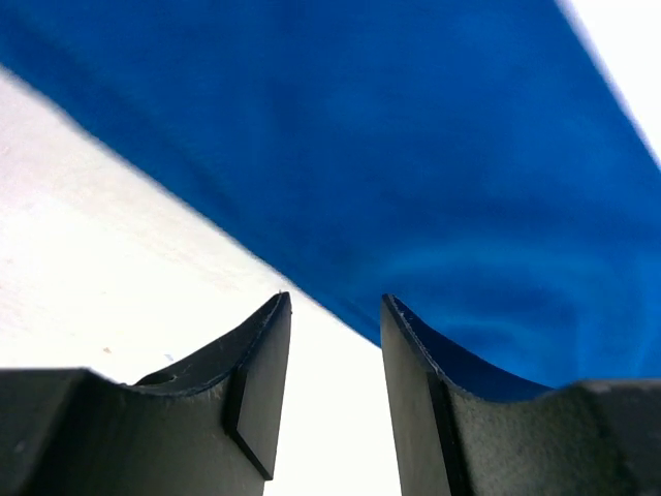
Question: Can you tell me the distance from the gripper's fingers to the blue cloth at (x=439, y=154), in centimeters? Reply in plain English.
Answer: Straight-line range from the fingertips to the blue cloth at (x=439, y=154): 7.5 centimeters.

